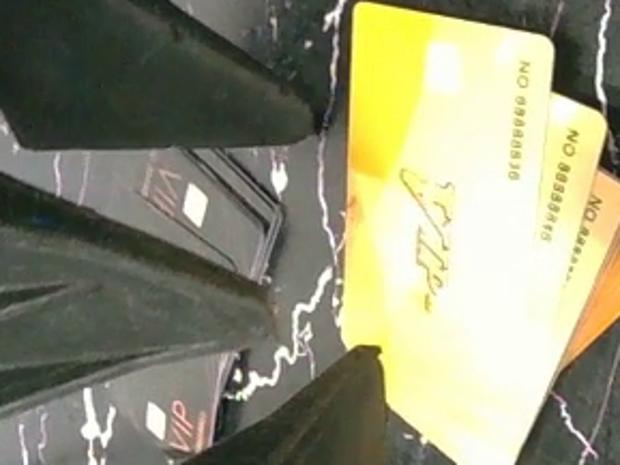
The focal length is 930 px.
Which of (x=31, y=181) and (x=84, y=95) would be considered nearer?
(x=84, y=95)

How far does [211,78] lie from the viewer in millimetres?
234

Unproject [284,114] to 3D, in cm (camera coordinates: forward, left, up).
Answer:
(23.9, 0.5, 2.9)

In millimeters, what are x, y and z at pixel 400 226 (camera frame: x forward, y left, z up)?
(217, -21, 2)

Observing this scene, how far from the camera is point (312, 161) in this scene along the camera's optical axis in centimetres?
25.0

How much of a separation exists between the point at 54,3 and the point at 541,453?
5.96 inches

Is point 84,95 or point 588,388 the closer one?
point 588,388

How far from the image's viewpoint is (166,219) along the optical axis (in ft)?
0.977

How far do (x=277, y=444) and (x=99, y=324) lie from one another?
9.7 cm

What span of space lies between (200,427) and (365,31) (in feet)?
0.499

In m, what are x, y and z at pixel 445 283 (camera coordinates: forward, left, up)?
(0.211, -0.031, -0.012)

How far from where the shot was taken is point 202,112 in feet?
0.795

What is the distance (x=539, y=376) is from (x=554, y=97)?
6.1 cm

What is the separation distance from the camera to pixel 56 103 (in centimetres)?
24.7

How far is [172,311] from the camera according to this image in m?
0.190

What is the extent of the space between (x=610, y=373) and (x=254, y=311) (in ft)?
0.251

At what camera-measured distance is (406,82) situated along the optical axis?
0.206m

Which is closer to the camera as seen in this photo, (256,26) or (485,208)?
(485,208)

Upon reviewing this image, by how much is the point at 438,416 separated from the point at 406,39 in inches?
3.51

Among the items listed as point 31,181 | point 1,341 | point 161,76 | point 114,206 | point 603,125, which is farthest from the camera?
point 31,181

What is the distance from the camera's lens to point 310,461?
98 millimetres

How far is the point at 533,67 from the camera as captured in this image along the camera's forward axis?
0.180 m

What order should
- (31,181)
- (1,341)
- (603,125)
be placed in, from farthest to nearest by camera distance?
(31,181) → (1,341) → (603,125)
